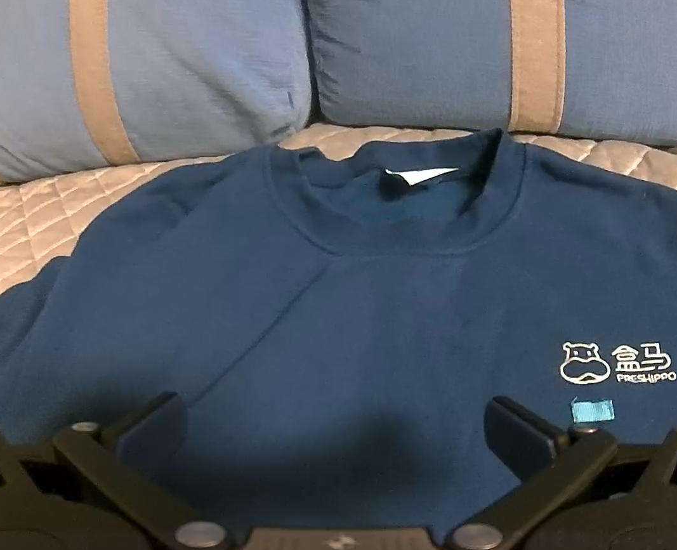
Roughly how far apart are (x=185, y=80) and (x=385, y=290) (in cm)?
24.8

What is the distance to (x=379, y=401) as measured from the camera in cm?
20.1

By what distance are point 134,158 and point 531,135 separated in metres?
0.36

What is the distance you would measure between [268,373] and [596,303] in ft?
0.56

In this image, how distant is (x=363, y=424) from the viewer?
0.19 meters

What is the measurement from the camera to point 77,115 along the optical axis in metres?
0.37

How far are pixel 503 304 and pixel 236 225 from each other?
161mm

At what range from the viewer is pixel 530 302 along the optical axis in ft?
0.76

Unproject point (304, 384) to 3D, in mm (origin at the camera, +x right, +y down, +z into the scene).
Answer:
(-16, 50, 210)

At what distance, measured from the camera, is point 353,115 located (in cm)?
37.7

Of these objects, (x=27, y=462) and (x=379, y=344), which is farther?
(x=379, y=344)

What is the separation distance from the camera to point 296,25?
1.136ft

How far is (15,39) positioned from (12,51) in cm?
1.3

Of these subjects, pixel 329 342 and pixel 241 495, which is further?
pixel 329 342

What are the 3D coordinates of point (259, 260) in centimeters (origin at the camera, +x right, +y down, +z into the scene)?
(-4.5, -0.8, 26.7)

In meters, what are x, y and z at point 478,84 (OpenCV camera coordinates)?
(0.106, -0.145, 0.327)

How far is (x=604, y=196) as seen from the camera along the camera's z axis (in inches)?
10.71

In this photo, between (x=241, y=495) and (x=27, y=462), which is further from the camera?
(x=241, y=495)

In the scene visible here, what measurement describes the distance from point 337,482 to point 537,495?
126 mm

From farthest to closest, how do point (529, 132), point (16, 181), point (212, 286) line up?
point (16, 181)
point (529, 132)
point (212, 286)

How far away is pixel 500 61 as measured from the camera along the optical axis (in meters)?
0.31

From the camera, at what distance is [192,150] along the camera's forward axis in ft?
1.31

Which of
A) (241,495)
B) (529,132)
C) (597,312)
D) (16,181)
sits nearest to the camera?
(241,495)
